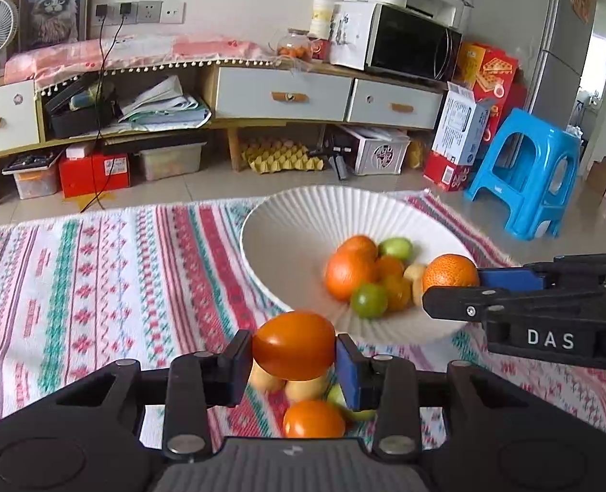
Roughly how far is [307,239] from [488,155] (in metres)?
1.318

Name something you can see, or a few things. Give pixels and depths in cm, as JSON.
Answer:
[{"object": "smooth orange fruit", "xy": [293, 345], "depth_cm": 14.1}, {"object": "white bowl", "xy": [283, 237], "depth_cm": 32.3}, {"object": "cloth", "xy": [271, 419], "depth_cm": 20.4}]

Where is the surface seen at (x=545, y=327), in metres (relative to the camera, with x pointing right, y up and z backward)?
(0.095, -0.031, -0.114)

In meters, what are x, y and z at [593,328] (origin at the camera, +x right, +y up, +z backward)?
(0.107, -0.029, -0.096)

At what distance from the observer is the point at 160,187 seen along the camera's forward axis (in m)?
1.078

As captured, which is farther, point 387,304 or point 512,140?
point 512,140

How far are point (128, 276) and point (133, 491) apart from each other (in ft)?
0.857

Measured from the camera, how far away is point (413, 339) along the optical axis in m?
0.227

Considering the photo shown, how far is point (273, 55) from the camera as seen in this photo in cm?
107.6

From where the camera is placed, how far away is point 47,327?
0.217 m

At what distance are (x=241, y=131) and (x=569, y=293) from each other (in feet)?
3.981

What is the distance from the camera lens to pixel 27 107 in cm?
73.4

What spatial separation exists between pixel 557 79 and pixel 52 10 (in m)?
2.142

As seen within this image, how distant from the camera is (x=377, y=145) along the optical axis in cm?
134.7

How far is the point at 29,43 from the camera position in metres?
0.788

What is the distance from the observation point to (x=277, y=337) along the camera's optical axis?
0.142 m

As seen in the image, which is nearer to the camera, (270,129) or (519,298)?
(519,298)
